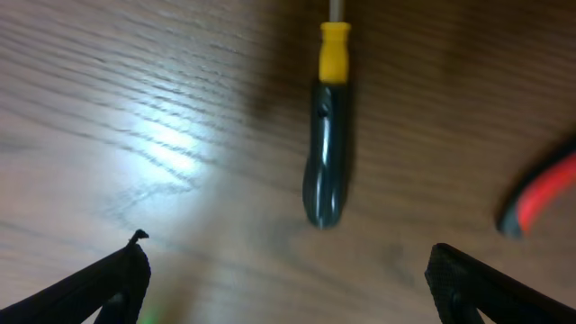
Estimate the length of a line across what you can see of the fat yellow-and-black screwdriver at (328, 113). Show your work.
Real size ~ 1.7 cm
Opposite edges: (311, 112), (349, 116)
Size in the image = sqrt((349 - 311)**2 + (116 - 112)**2) = 38 px
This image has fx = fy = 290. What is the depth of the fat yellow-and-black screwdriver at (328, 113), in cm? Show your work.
Distance from the camera = focal length * real size / size in the image = 290 * 1.7 / 38 = 13.0 cm
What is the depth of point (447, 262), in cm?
8.4
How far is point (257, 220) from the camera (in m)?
0.173
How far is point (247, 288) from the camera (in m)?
0.200
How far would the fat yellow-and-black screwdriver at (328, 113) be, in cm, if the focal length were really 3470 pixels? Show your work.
Distance from the camera = focal length * real size / size in the image = 3470 * 1.7 / 38 = 155.2 cm
